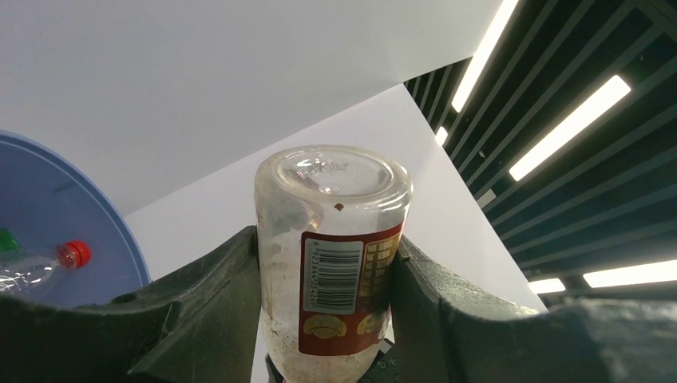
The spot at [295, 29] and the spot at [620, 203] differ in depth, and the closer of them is the spot at [295, 29].
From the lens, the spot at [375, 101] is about 104.4 cm away.
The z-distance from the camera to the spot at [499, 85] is 262.5 cm.
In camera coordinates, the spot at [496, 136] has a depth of 285.2 cm.
